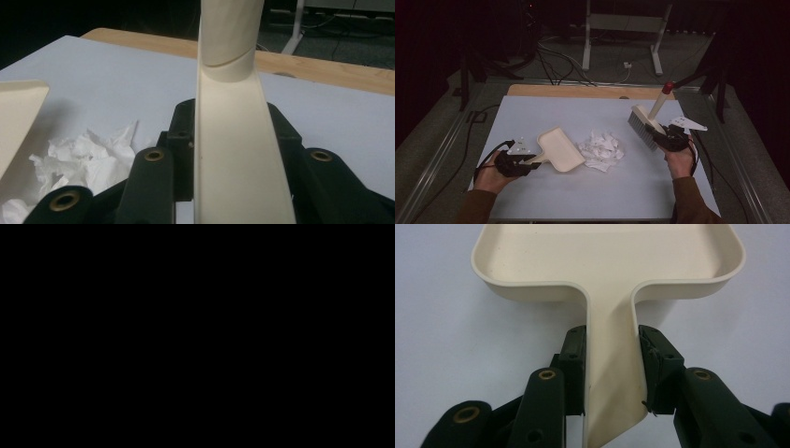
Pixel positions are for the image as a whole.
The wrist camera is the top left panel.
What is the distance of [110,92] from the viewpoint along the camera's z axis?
389 millimetres

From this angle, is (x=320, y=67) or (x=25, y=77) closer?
(x=320, y=67)

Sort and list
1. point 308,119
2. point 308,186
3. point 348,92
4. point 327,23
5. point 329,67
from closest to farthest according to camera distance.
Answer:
point 308,186, point 308,119, point 348,92, point 329,67, point 327,23

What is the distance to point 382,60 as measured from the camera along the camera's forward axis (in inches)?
52.87

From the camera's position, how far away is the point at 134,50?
1.607 feet

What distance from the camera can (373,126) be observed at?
0.882ft

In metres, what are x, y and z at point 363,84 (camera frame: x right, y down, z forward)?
(0.256, -0.043, 0.352)

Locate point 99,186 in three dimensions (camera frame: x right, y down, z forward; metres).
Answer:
(-0.087, 0.067, 0.209)

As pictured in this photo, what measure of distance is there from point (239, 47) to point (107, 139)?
266 mm

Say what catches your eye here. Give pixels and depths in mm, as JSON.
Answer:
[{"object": "crumpled paper", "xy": [84, 164], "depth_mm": 228}, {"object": "brush handle", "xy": [237, 139], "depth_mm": 79}]

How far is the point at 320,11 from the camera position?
5.960 ft

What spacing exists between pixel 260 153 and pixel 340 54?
1681mm

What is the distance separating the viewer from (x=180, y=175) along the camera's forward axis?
82 mm

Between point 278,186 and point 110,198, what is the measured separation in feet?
0.160

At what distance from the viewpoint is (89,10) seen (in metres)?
1.265

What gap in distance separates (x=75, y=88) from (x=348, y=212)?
0.444 m

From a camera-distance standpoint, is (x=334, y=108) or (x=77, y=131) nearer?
(x=334, y=108)

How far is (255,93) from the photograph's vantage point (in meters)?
0.094
